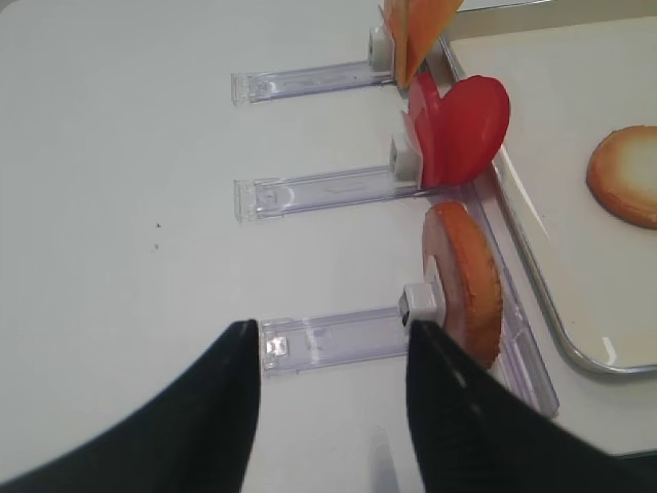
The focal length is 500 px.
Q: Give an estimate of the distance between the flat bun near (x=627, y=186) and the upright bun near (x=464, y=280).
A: Somewhere around 19.0cm.
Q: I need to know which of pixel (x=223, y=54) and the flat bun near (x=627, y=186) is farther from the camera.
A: Pixel (x=223, y=54) is farther.
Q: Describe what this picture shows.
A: Two dark gripper fingers reach over a white surface with clear plastic rails holding upright orange, red and brown toy-like pieces, beside a pale tray with a round tan piece in it.
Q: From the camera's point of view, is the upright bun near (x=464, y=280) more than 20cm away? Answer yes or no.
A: yes
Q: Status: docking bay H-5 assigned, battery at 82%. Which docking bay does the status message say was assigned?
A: The assigned docking bay is H-5.
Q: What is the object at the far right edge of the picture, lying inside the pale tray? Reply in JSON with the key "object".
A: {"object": "round tan bun-like piece"}
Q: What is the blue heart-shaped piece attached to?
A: The heart-shaped piece is red, not blue, and it is attached to a small white block on a clear rail.
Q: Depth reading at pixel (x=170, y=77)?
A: Close to 52.3cm.
